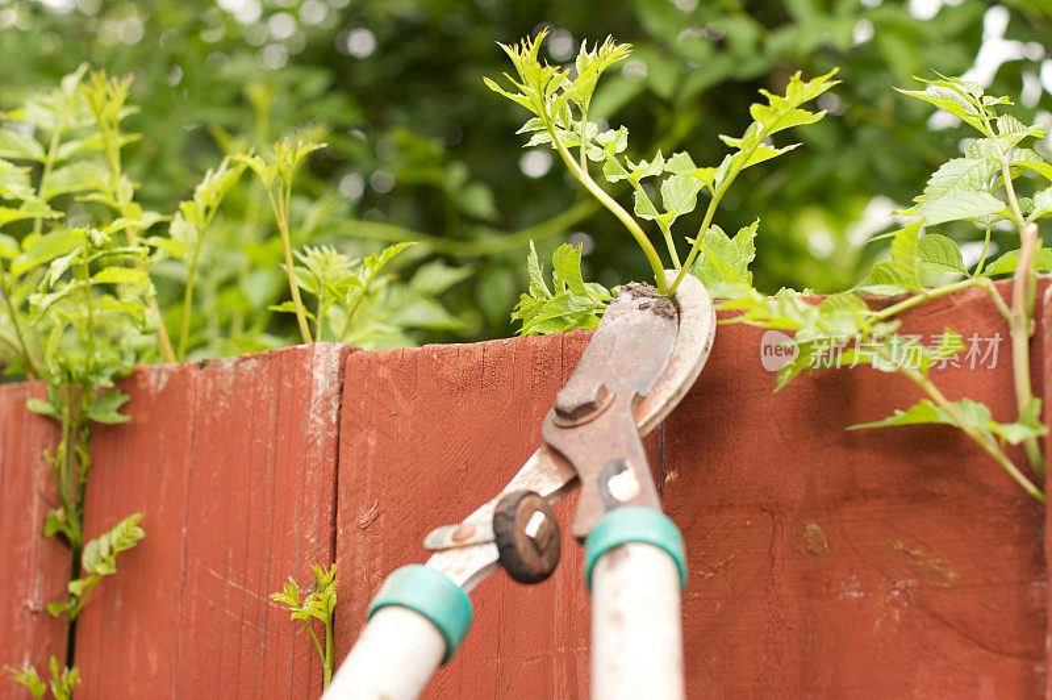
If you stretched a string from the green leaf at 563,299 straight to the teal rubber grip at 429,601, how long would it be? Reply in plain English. Going straight from the green leaf at 563,299 to the teal rubber grip at 429,601 covers 24 centimetres.
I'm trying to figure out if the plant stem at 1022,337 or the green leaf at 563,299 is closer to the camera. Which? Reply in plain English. When the plant stem at 1022,337 and the green leaf at 563,299 are compared by distance to the camera, the closer is the plant stem.
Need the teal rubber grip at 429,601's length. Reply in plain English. Based on the photo, the length of the teal rubber grip at 429,601 is estimated at 4 centimetres.
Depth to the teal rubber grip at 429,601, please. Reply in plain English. The teal rubber grip at 429,601 has a depth from the camera of 58 centimetres.
